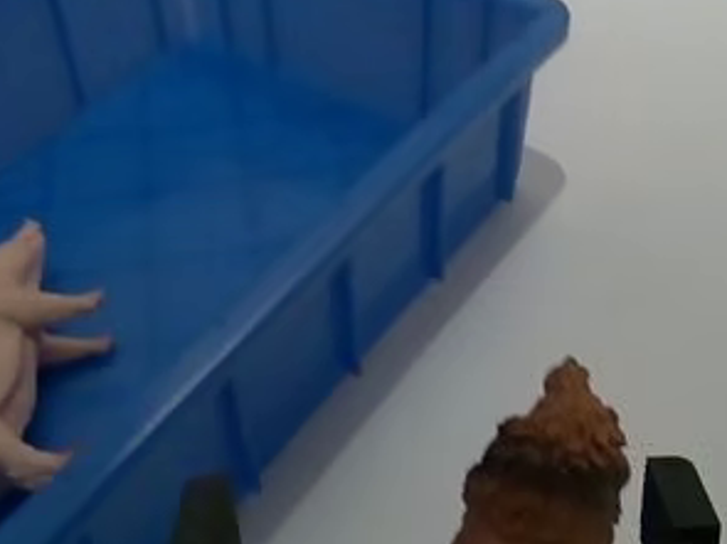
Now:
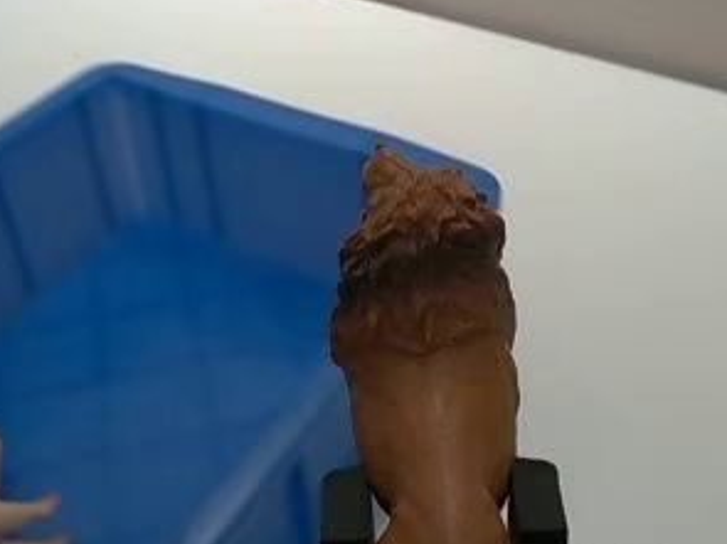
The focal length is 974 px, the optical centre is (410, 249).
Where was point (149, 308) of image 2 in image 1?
[197, 129]
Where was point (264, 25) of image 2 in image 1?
out of view
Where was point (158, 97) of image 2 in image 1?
out of view
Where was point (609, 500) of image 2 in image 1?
[657, 342]
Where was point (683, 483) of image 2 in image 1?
out of view
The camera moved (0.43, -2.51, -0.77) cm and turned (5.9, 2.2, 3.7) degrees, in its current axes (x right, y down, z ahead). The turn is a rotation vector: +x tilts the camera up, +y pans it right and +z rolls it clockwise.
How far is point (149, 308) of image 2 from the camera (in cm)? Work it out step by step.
In image 1: (197, 129)
Lens distortion: small
With the camera's turn undone = (197, 129) rotated by (-5.9, -2.2, -3.7) degrees = (155, 244)
Parallax in y = 244 − 308 = -64 px
Pixels from centre = 244 − 249 = -5 px
Depth = (focal length × move down − pixels from centre × move ahead) ÷ parallax = (974 × (-2.51) − (-5) × (-0.77)) ÷ (-64) = (-2444.74 − 3.85) ÷ (-64) = -2448.59 ÷ (-64) = 38.3 cm
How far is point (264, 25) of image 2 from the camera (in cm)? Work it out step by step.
In image 1: out of view, so can't triangulate
Estimated depth ≈ 56.7 cm
